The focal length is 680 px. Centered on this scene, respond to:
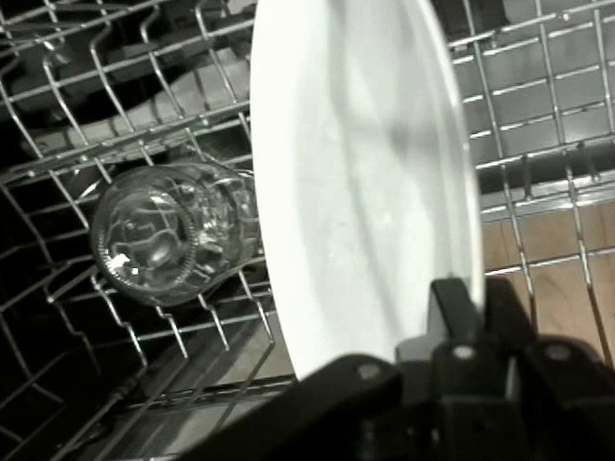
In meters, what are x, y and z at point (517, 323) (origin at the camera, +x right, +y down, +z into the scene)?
(0.044, 0.019, 0.139)

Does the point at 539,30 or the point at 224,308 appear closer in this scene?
the point at 539,30

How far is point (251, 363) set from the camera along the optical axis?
1.871 feet

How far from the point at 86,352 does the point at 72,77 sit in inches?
9.30

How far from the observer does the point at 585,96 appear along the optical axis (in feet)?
1.524

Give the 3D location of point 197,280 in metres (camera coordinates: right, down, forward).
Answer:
(-0.060, 0.028, 0.378)

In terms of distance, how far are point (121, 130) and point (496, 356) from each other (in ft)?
1.487

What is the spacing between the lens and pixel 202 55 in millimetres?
485

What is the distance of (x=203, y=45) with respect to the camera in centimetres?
47.2

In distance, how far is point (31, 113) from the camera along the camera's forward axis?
53.8 cm

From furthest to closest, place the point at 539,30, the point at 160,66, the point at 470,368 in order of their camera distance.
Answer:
the point at 160,66
the point at 539,30
the point at 470,368

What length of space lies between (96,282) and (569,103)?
390 mm

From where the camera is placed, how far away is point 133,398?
0.560 meters

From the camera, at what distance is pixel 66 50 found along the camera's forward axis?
1.689 ft

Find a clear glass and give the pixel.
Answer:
(153, 233)

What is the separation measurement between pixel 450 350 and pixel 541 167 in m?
0.395

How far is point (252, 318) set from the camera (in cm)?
58.5

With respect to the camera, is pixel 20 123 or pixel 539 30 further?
pixel 20 123
